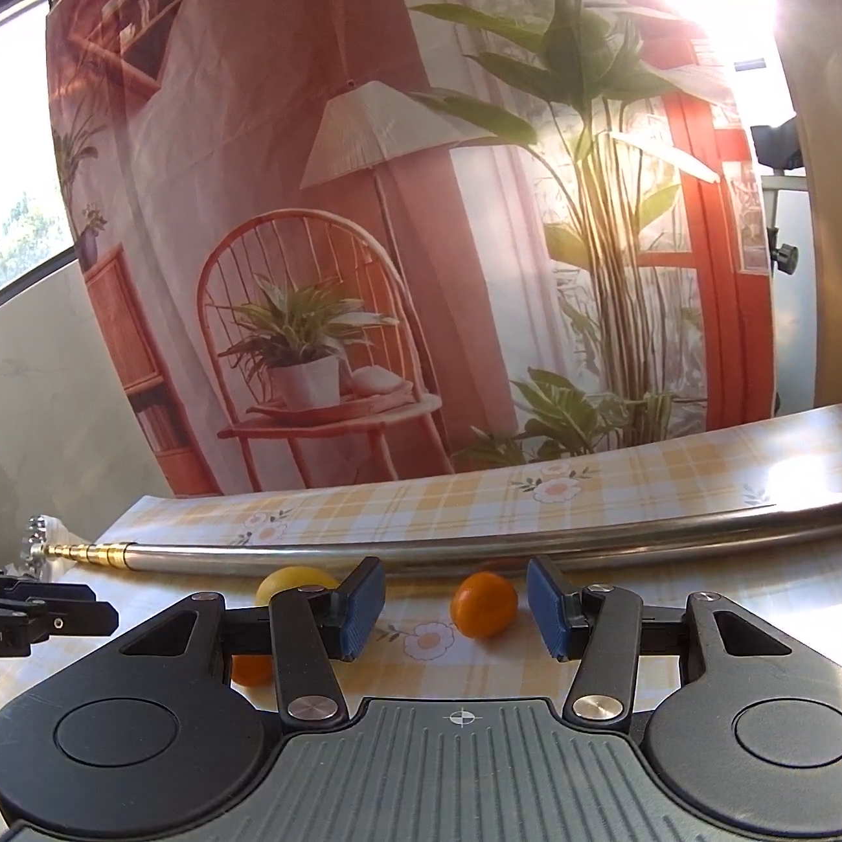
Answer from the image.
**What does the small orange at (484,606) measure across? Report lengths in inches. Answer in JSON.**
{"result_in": 1.6}

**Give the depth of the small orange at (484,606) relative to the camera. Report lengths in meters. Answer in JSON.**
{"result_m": 0.259}

